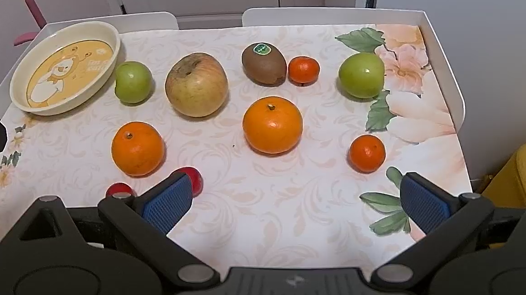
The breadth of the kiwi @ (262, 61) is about 5 cm.
